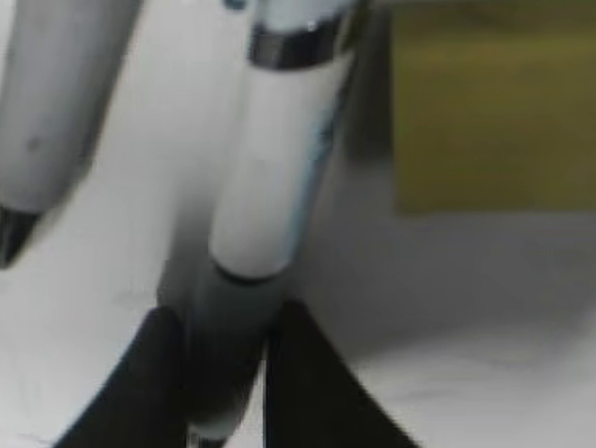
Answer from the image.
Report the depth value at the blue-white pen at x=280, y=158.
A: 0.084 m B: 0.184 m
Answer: A: 0.084 m
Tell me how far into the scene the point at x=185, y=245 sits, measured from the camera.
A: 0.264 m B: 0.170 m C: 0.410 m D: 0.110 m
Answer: D: 0.110 m
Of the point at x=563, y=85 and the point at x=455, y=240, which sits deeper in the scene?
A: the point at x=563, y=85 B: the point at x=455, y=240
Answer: B: the point at x=455, y=240
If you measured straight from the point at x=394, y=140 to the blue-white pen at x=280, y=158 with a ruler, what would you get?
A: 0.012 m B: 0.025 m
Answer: A: 0.012 m
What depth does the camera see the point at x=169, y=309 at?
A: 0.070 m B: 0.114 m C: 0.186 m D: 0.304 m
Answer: B: 0.114 m
